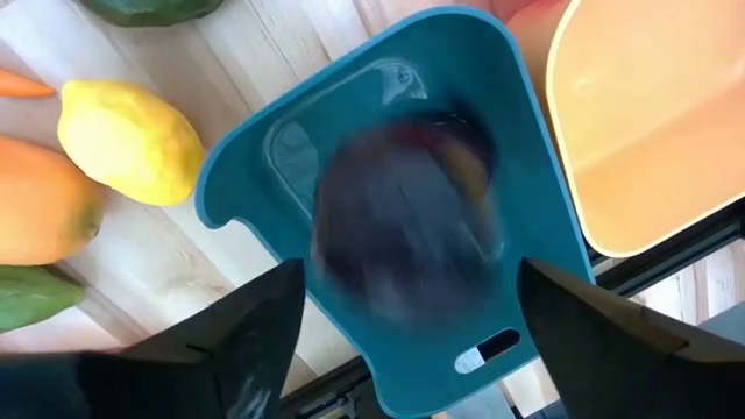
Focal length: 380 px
Prompt: Align with the orange-yellow basket @ (652,128): left or right?
Response: right

Prompt: wrist view, fingers at the orange-yellow basket @ (652,128), up or down?
Response: up

Prompt: The teal basket @ (250,175), left of the hand or right of it?
Response: left

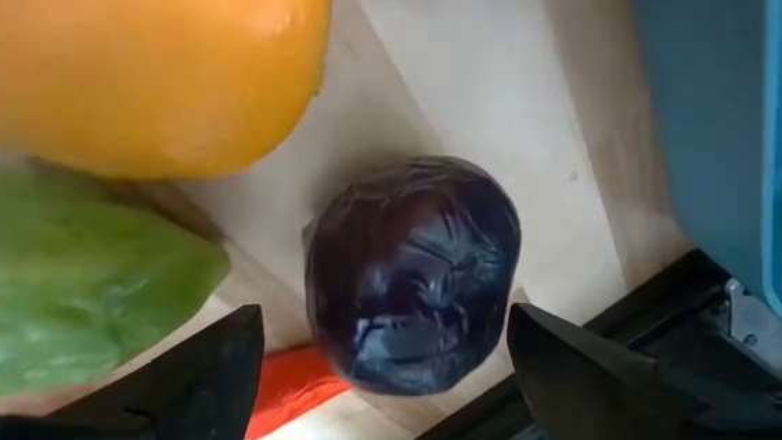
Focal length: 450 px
Prompt: Align with the green vegetable: left or right?
Response: left

Prompt: wrist view, fingers at the purple round, up or down?
Response: up

Prompt: The orange fruit, left of the hand or right of it?
Response: left

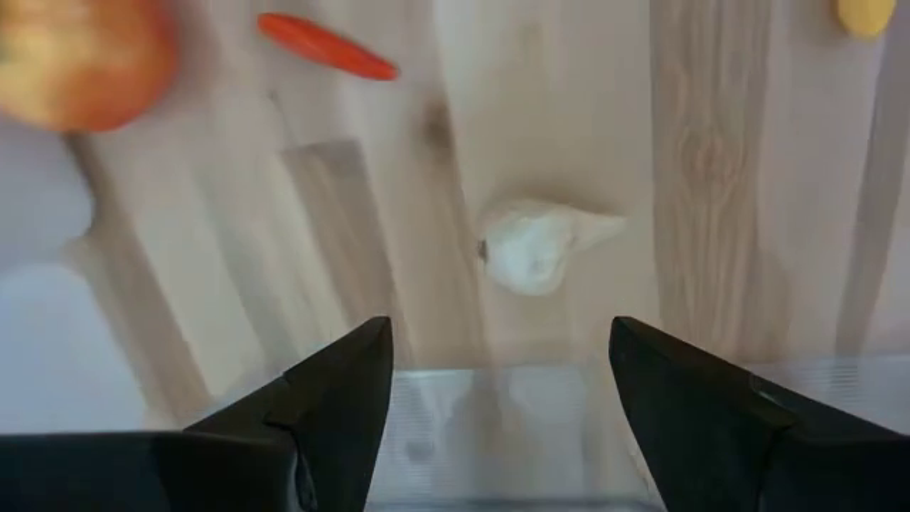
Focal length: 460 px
Prompt: Align with the small white toy garlic bulb: left or right?
Response: right

